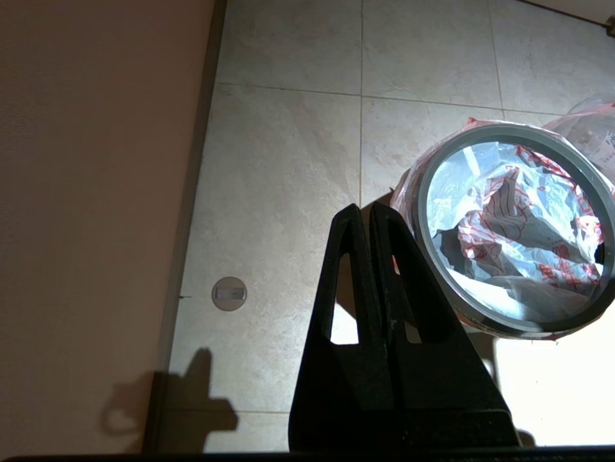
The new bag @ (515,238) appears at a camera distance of 49 cm.
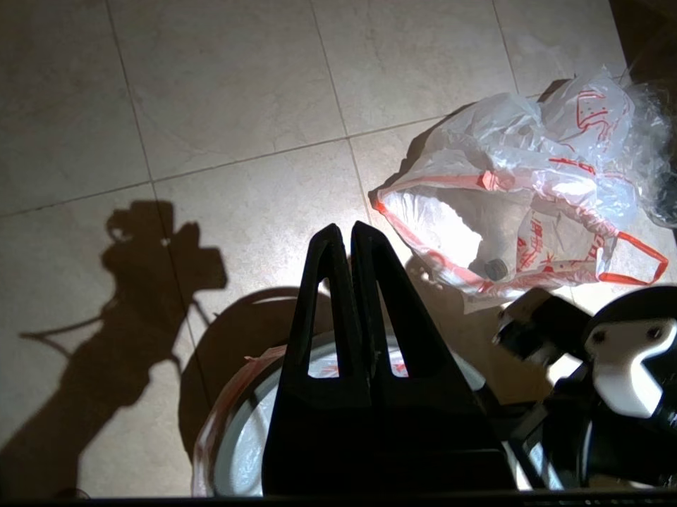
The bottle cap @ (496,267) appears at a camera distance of 68 cm.
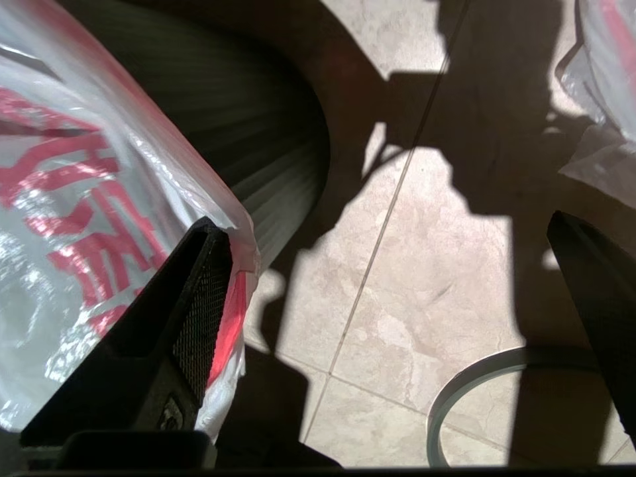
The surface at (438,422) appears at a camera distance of 44 cm.
